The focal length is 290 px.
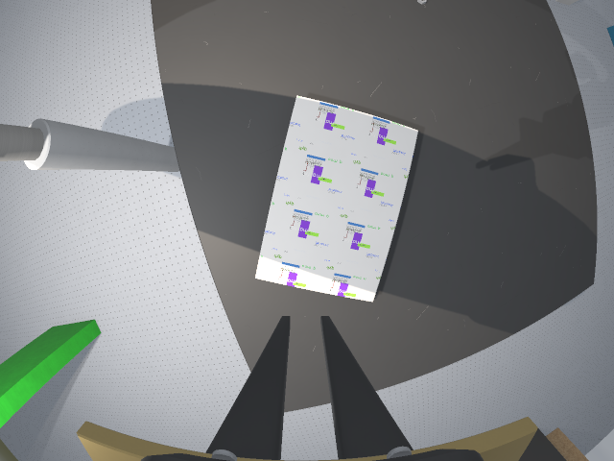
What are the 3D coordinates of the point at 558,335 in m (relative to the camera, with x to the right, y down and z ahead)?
(1.576, 0.657, 1.220)

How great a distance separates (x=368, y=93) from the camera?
13.86 inches

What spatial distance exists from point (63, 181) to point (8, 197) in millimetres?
530

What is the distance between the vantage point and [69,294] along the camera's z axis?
1.052 meters

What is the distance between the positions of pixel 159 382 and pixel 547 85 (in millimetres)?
1741

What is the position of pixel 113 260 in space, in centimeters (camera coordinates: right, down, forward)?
(-82.8, 12.9, 103.3)

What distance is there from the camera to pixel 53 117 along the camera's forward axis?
2.961ft

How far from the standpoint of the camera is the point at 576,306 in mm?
1193

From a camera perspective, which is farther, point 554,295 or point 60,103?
point 60,103

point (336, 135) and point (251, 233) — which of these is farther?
point (251, 233)

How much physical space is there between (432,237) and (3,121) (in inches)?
80.44

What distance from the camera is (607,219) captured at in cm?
110.6

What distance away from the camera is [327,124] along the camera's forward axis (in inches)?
13.34

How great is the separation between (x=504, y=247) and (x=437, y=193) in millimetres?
163

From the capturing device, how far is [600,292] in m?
1.196

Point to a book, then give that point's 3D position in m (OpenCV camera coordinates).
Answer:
(336, 200), at (0.036, -0.038, 0.356)

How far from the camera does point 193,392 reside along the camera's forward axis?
1.158 meters

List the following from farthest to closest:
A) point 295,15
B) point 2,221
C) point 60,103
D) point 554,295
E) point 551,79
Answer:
point 2,221, point 60,103, point 554,295, point 551,79, point 295,15
